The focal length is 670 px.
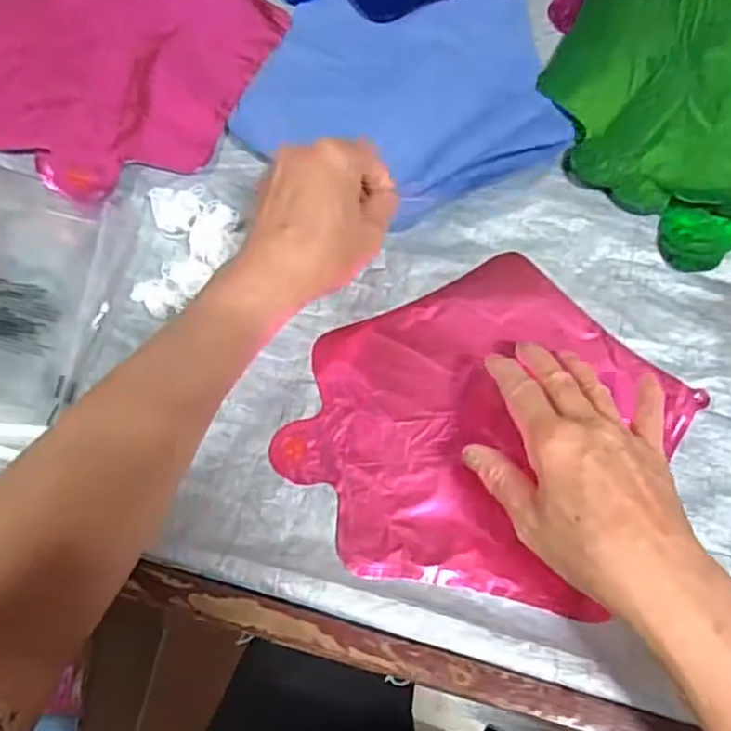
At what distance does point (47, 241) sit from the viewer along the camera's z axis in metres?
0.48

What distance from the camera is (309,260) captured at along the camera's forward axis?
37.2cm

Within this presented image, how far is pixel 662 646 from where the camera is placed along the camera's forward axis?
0.29m

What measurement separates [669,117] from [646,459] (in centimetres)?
30.8

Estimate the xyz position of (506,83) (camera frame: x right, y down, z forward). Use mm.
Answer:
(108, -215, 529)

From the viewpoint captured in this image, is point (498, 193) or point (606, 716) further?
point (498, 193)

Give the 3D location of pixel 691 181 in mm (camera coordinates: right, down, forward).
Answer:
(239, -134, 500)

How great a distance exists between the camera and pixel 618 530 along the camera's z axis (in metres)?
0.31

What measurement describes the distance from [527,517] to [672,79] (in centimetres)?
38.1

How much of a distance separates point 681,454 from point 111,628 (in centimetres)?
92.3

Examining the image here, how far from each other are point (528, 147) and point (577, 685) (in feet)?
1.21

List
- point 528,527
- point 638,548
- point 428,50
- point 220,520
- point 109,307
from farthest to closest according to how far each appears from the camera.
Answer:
point 428,50 > point 109,307 > point 220,520 > point 528,527 > point 638,548

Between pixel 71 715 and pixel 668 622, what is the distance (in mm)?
970

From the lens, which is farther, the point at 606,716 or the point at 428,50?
the point at 428,50

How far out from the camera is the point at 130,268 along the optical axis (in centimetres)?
47.8

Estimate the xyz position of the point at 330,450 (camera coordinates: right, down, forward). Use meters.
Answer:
(-0.023, 0.055, 0.429)

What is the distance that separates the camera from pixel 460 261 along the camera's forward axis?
0.48 meters

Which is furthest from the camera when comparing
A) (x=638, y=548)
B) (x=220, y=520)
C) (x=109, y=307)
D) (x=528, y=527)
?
(x=109, y=307)

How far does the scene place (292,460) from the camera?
1.394ft

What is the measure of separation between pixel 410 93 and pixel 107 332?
0.29m

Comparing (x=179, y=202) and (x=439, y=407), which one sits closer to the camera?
(x=439, y=407)

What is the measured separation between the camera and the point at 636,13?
1.812 feet

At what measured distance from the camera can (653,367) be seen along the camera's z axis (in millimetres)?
449
